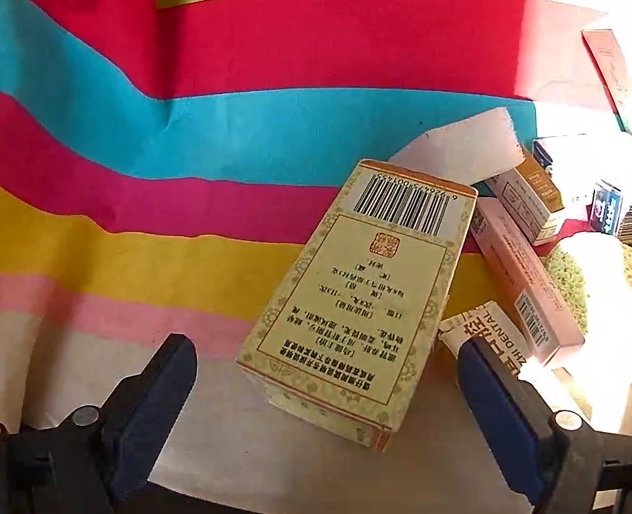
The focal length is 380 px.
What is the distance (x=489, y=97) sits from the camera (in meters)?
0.189

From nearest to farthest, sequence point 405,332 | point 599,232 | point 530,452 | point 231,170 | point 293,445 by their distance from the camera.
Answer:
point 530,452, point 405,332, point 293,445, point 599,232, point 231,170

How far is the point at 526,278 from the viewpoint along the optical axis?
138 mm

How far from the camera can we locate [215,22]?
19.5cm

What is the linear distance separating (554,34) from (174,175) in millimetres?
247

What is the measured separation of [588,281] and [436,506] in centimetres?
11.6

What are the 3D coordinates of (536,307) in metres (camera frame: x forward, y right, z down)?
(0.130, 0.086, 0.021)

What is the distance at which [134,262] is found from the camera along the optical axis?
19.1cm

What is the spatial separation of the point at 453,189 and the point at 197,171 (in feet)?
0.521

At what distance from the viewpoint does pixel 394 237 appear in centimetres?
12.4

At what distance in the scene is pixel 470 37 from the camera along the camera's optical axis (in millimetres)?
171

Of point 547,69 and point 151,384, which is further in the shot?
point 547,69

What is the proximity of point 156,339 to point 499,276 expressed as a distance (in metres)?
0.158

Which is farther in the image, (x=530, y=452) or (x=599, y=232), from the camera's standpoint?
(x=599, y=232)

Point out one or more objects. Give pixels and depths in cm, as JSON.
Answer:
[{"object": "striped cloth", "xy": [146, 130], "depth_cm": 22.5}, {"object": "yellow box", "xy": [368, 297], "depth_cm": 11.2}]

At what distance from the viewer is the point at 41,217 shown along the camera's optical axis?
0.173 metres

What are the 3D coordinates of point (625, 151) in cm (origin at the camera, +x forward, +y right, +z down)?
(15.1, 16.9, -5.5)

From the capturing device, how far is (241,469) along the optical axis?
0.417 ft
